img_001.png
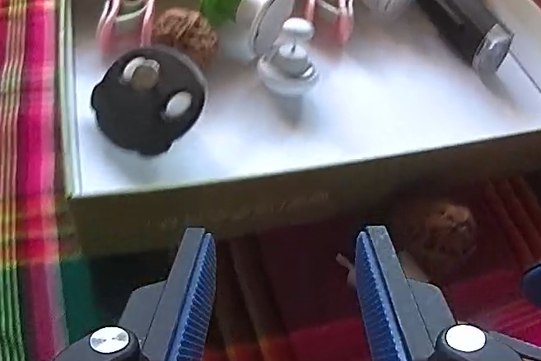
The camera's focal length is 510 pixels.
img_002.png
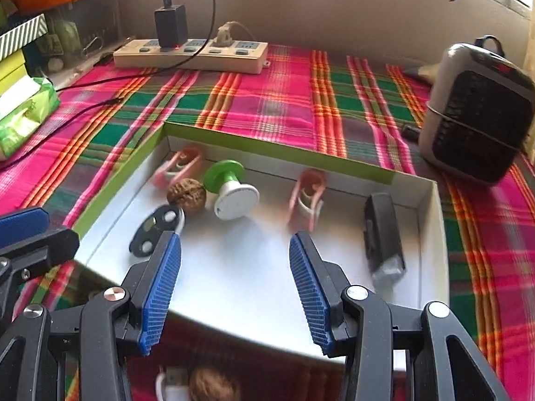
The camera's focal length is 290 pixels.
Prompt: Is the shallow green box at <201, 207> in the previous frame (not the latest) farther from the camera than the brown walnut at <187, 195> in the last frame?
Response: no

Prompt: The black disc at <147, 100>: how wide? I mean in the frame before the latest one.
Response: 0.042m

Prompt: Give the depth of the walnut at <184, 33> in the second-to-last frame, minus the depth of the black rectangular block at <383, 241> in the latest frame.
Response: 0.035m

